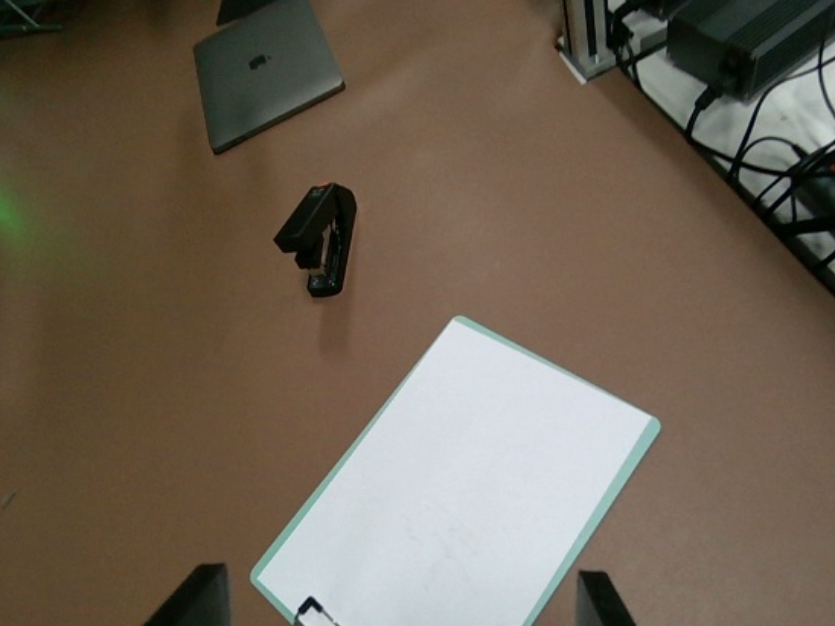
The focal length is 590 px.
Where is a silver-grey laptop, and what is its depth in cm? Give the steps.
Location: (265, 67)
Endpoints: (201, 100), (324, 36)
Apparent span = sqrt((324 - 201)^2 + (100 - 36)^2) = 139 px
Real span: about 21.1 cm
Distance from the camera = focal length * real span / apparent span = 590 * 21.1 / 139 = 89.6 cm
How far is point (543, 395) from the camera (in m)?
0.517
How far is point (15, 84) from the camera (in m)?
1.146
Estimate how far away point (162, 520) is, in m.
0.570
